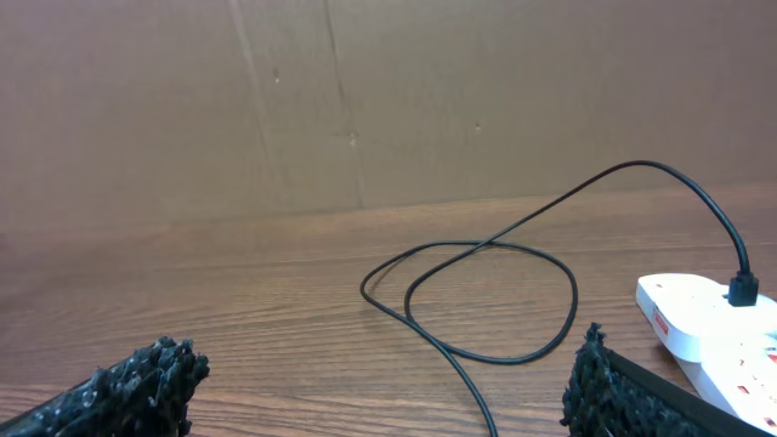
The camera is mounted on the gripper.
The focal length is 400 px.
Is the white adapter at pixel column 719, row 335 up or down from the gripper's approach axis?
Shift down.
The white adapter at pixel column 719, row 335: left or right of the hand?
Right, as far as I can tell.
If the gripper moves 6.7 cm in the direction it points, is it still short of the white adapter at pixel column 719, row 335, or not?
Yes.
